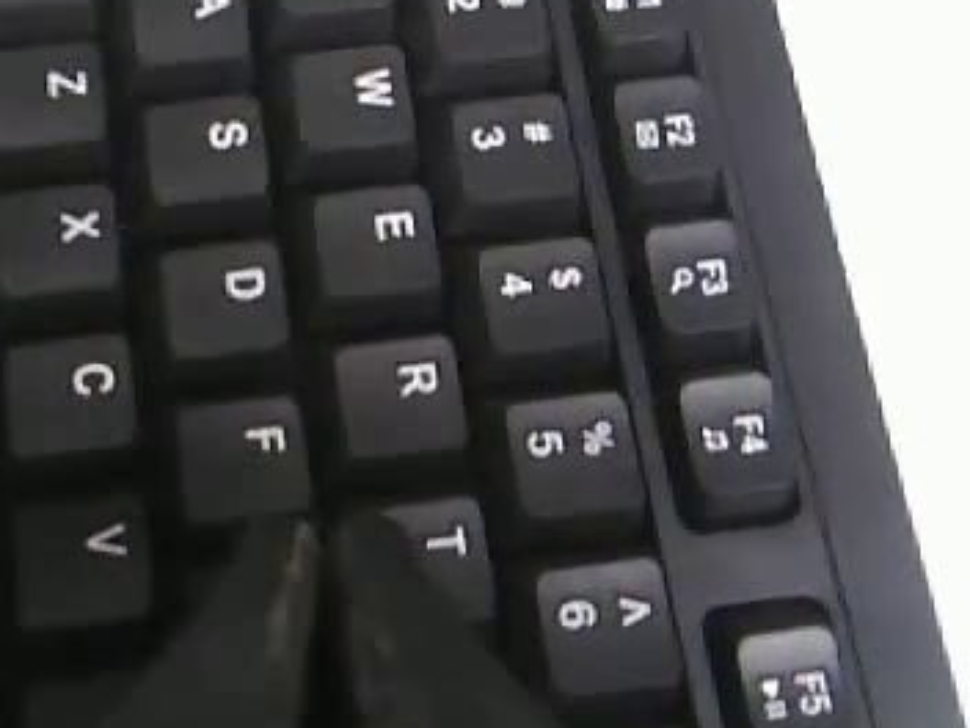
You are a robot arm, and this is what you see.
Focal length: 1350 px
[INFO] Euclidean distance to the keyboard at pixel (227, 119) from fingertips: 0.075 m.
